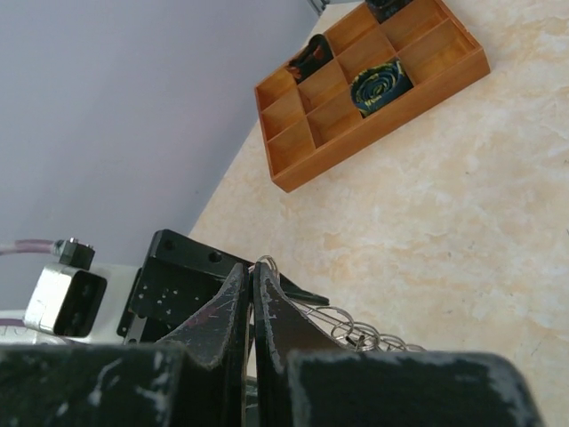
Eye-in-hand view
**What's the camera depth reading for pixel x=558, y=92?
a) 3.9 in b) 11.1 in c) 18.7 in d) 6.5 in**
c

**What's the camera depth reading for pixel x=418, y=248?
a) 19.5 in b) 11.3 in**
a

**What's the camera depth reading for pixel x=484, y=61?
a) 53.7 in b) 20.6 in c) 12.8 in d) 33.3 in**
b

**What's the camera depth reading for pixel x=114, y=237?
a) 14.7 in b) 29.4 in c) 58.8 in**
b

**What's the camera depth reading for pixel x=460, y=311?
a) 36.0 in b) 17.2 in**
b

